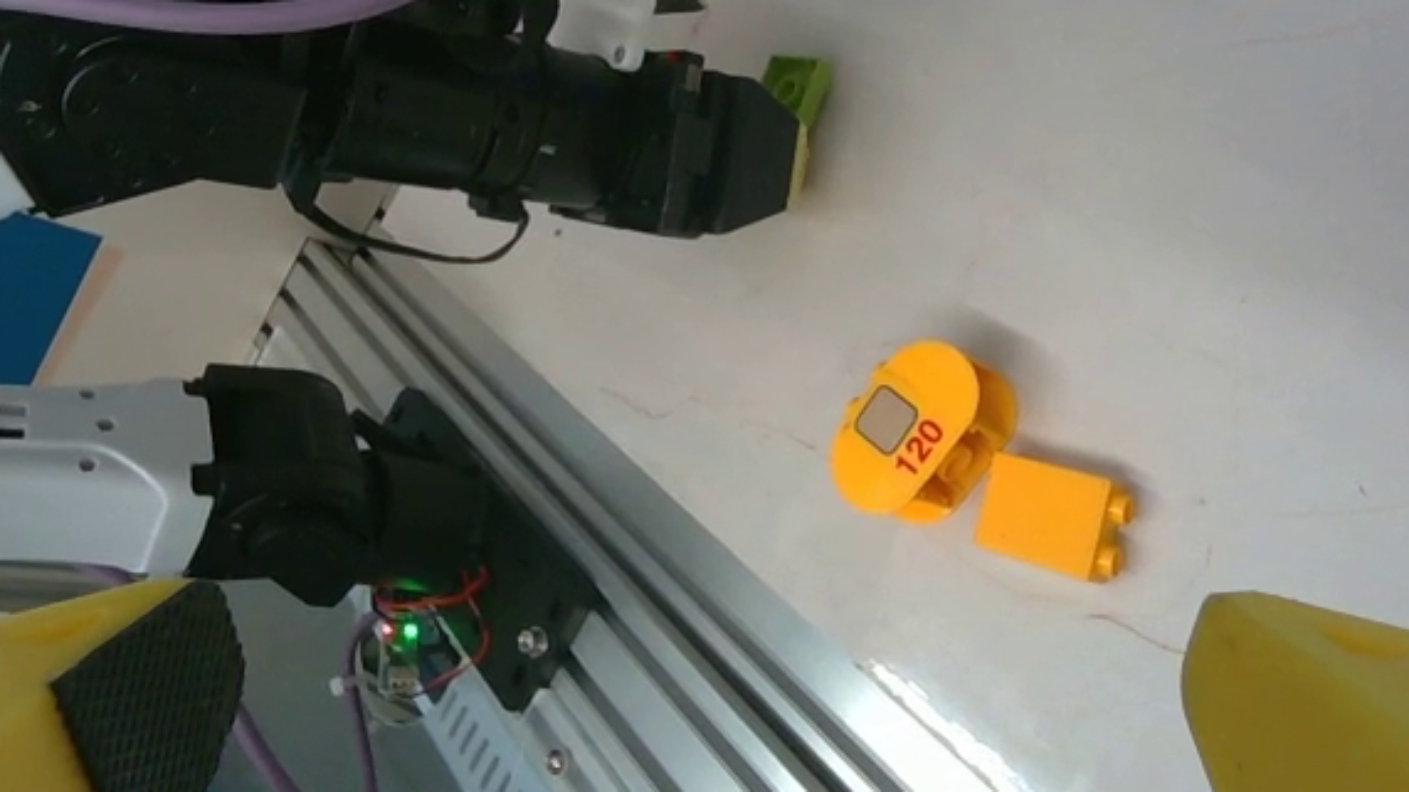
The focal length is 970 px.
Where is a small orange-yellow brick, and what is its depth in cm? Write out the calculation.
Location: (1052, 514)
Edge pixels: (1043, 568), (1069, 467)
Size in the image = sqrt((1069 - 1043)**2 + (568 - 467)**2) = 104 px
True size ~ 3.2 cm
Depth = focal length * true size / size in the image = 970 * 3.2 / 104 = 29.8 cm
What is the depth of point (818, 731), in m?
0.347
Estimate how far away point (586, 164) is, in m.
0.338
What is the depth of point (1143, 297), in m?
0.315
